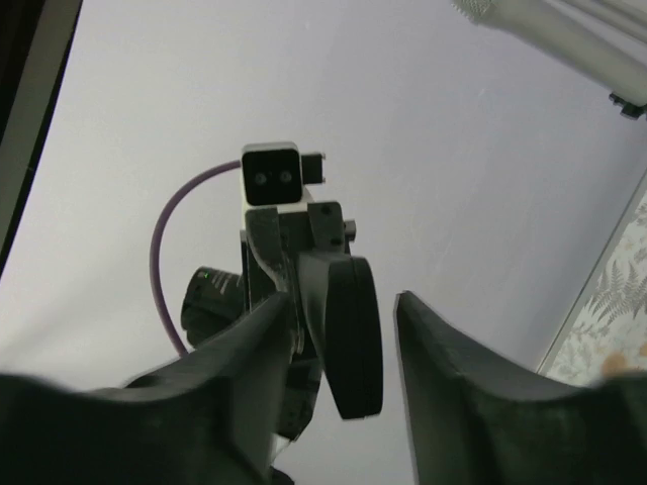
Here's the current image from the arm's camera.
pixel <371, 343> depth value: 4.0 inches.
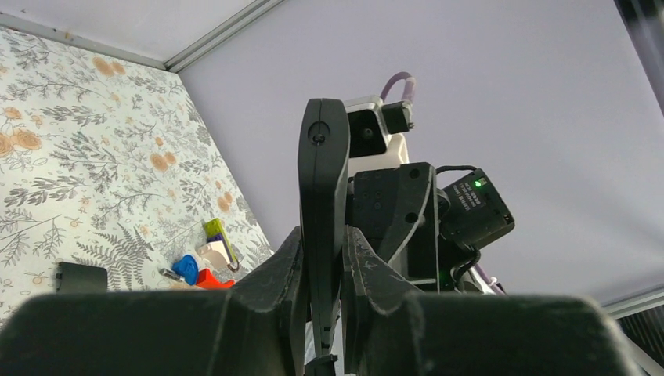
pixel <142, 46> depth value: 29.7 inches.
